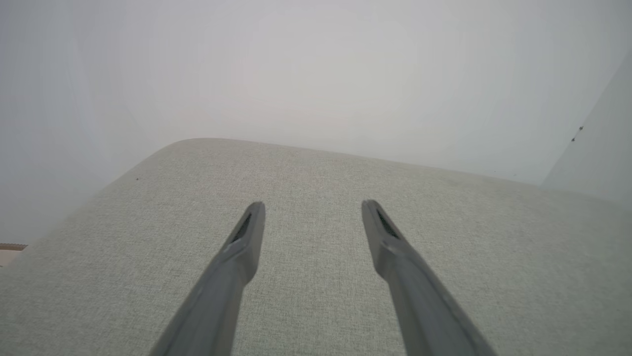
Query: If you stretched a string from the surface at (x=210, y=200) straight to the surface at (x=456, y=289), how long would it be (millimetres)? No need to be exact. Format: JSON
Result: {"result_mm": 304}
Query: The surface at (x=457, y=65) is how far from the camera (millimetres)? No need to be exact. Format: JSON
Result: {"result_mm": 579}
Query: Any idea how far the surface at (x=530, y=234) is from the surface at (x=170, y=254) (millimetres)? No need to be exact. Format: JSON
Result: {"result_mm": 452}
Query: distance the surface at (x=216, y=195) and the surface at (x=457, y=65)
Measure in millimetres. No need to be exact. Format: JSON
Result: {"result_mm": 609}
Query: Compared to the surface at (x=456, y=289), how much farther from the lens is the surface at (x=216, y=195) (millimetres)? No need to be exact. Format: JSON
Result: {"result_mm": 88}
Query: Tell me the distance from the viewpoint to the surface at (x=443, y=21). Measure in millimetres. No need to be exact. Format: JSON
Result: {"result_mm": 531}
Query: I'd like the distance from the camera to the surface at (x=210, y=200). Measure in millimetres. No need to be exact. Format: JSON
Result: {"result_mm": 320}
Query: For this image, determine the depth of the surface at (x=530, y=234). Measure in millimetres. No need to be exact. Format: JSON
Result: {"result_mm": 327}
